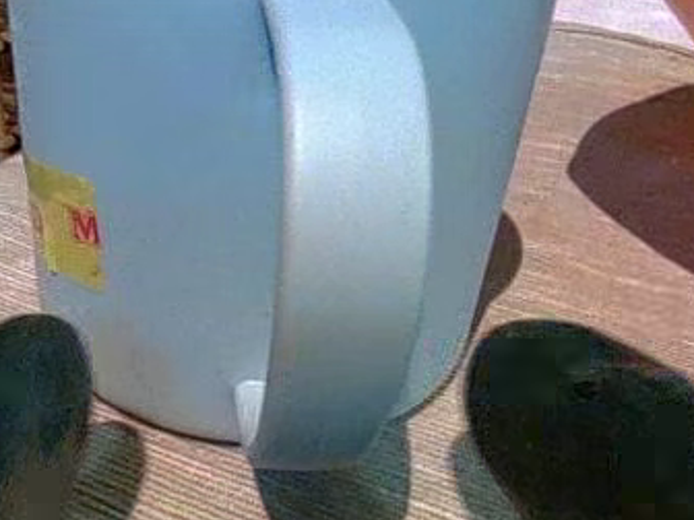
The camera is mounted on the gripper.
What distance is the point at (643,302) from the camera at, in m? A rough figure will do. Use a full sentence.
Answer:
Along the camera's viewing axis, the point at (643,302) is 0.18 m out.
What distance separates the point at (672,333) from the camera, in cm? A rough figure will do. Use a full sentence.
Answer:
From where the picture was taken, the point at (672,333) is about 17 cm away.
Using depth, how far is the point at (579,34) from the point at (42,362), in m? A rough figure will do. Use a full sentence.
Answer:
The estimated distance from the point at (42,362) to the point at (579,34) is 0.30 m.
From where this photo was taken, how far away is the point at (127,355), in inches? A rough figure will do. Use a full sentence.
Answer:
Looking through the camera, the point at (127,355) is about 5 in away.
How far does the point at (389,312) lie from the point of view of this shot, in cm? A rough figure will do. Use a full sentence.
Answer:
From where the picture was taken, the point at (389,312) is about 8 cm away.
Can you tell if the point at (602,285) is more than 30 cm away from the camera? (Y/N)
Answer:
N.
